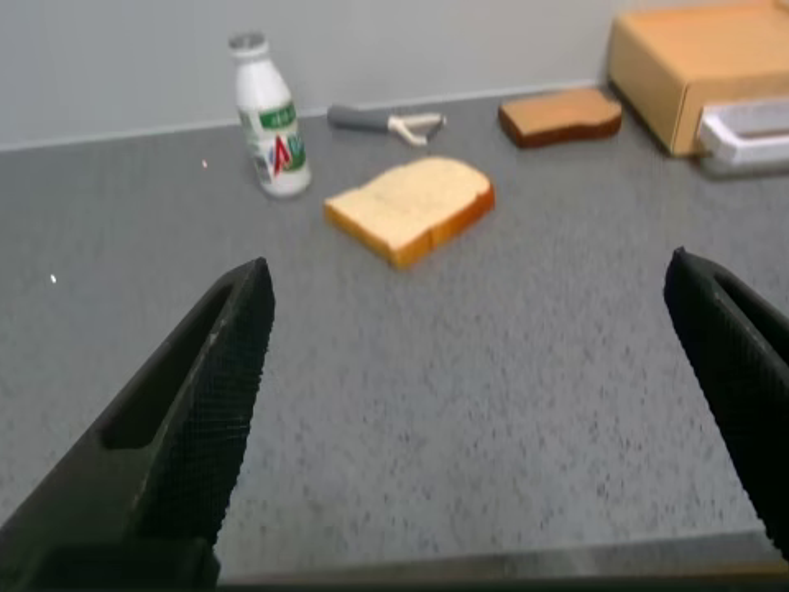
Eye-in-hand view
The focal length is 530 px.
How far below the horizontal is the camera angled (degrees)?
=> 42
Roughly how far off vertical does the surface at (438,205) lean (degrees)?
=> 88
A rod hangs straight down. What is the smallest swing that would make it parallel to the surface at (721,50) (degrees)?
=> 89
